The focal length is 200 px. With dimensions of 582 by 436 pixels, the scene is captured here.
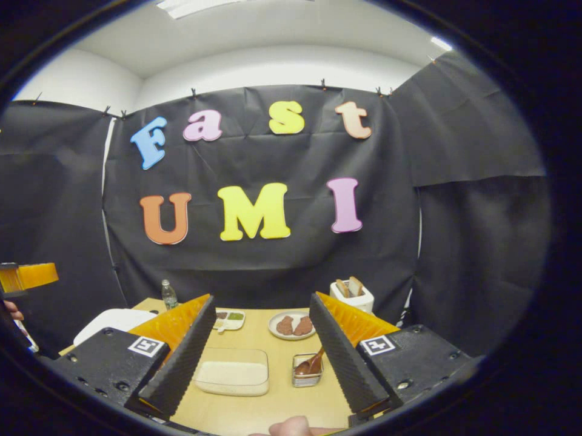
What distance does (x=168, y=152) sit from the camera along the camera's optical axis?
0.904m

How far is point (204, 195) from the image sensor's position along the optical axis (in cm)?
95.0

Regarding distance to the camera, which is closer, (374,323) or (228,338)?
(374,323)

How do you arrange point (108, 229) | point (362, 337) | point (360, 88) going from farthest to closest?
1. point (360, 88)
2. point (108, 229)
3. point (362, 337)

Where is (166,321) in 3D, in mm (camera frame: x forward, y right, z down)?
(82, -70, 71)

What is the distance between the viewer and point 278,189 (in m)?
1.008

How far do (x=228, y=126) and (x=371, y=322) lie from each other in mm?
1183

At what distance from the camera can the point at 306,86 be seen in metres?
1.064

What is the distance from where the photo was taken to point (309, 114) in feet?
3.439

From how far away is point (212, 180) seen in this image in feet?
3.163

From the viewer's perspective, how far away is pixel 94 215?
0.674 m

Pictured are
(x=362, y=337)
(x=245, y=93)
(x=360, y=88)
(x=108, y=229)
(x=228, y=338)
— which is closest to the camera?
(x=362, y=337)

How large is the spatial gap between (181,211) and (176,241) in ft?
0.632

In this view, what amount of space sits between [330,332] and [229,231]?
3.061ft

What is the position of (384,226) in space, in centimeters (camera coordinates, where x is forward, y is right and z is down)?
(100.6, 52.9, 5.2)

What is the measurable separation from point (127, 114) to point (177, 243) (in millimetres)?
1115

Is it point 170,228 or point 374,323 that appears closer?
point 374,323

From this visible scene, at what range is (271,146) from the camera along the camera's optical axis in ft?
3.320

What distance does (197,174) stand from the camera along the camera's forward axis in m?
0.946

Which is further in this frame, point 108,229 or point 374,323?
point 108,229

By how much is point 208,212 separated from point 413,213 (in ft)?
3.845

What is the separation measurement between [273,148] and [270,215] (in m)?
0.421

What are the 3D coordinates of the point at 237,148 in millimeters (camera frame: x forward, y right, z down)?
(985, -278, -436)
